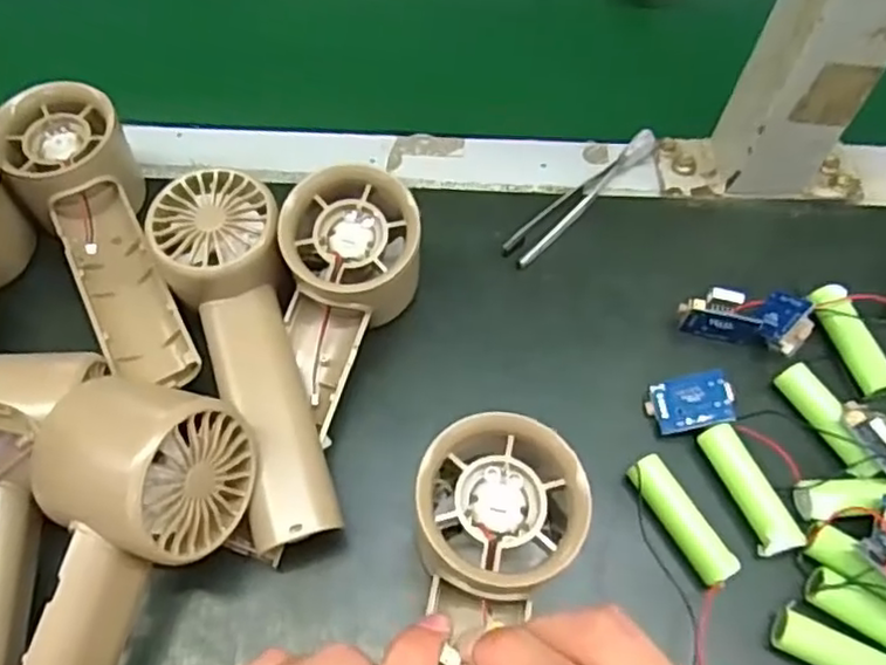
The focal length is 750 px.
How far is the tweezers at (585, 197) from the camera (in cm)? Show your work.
Edge pixels: (508, 255), (650, 129)
Real size across the line of sight ≈ 9.4 cm
Size in the image = sqrt((650 - 508)^2 + (255 - 129)^2) = 190 px
Distance from the camera = focal length * real size / size in the image = 750 * 9.4 / 190 = 37.1 cm
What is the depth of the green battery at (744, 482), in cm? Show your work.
Edge pixels: (715, 425), (786, 552)
Real size across the line of sight ≈ 5.7 cm
Size in the image = sqrt((786 - 715)^2 + (552 - 425)^2) = 145 px
Distance from the camera = focal length * real size / size in the image = 750 * 5.7 / 145 = 29.5 cm
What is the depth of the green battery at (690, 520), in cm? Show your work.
Edge pixels: (637, 460), (726, 580)
Real size across the line of sight ≈ 5.8 cm
Size in the image = sqrt((726 - 637)^2 + (580 - 460)^2) = 149 px
Distance from the camera = focal length * real size / size in the image = 750 * 5.8 / 149 = 29.2 cm
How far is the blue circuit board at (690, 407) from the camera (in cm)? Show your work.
Edge pixels: (646, 413), (734, 394)
Real size across the line of sight ≈ 3.7 cm
Size in the image = sqrt((734 - 646)^2 + (413 - 394)^2) = 90 px
Distance from the camera = focal length * real size / size in the image = 750 * 3.7 / 90 = 30.8 cm
